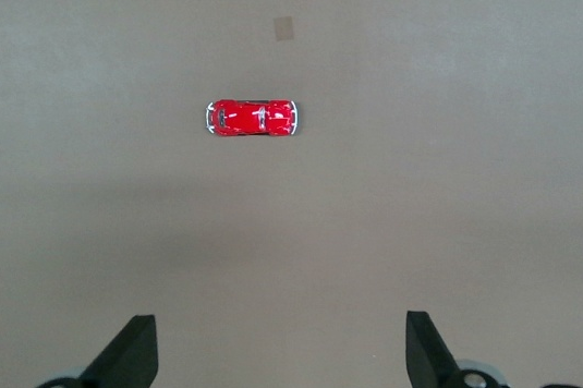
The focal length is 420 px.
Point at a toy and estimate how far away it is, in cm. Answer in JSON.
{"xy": [254, 119], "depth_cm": 53.4}
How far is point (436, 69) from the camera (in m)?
0.551
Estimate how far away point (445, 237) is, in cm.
58.4
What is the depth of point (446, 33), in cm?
54.4
